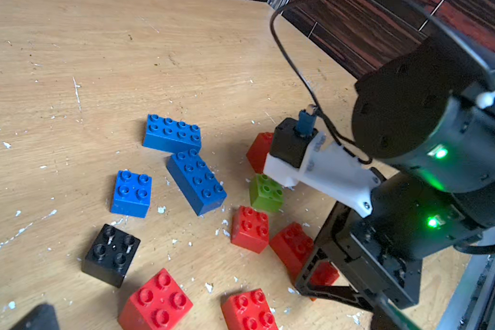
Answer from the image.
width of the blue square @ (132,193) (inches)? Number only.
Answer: 1.3
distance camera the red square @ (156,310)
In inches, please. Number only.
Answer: 8.1
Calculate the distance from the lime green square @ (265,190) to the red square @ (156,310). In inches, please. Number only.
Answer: 6.8
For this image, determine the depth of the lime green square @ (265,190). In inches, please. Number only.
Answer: 13.4
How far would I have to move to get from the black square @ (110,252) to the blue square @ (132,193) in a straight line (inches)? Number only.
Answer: 2.2
